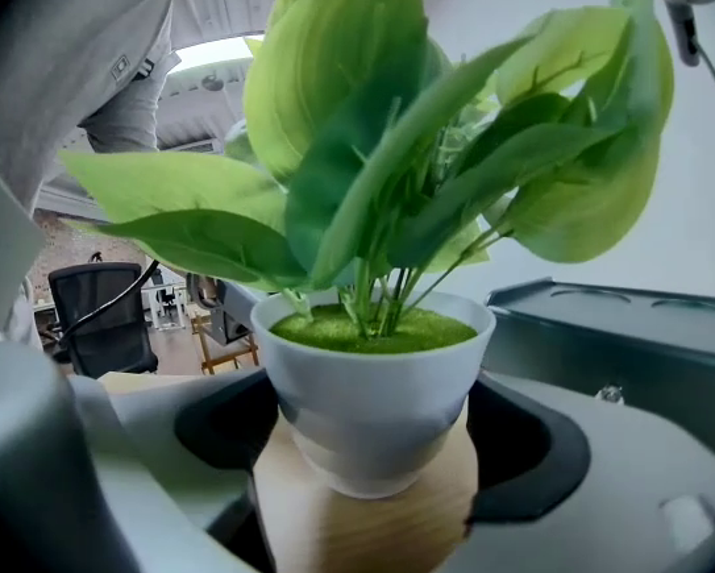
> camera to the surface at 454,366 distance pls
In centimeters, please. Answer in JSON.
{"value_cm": 6.9}
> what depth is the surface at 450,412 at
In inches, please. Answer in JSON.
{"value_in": 3.2}
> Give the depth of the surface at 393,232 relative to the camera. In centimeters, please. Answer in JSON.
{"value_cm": 8.9}
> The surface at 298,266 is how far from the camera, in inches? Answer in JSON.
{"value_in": 3.9}
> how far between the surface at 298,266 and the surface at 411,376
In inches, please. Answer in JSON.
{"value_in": 2.9}
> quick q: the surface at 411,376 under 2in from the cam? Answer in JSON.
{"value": false}
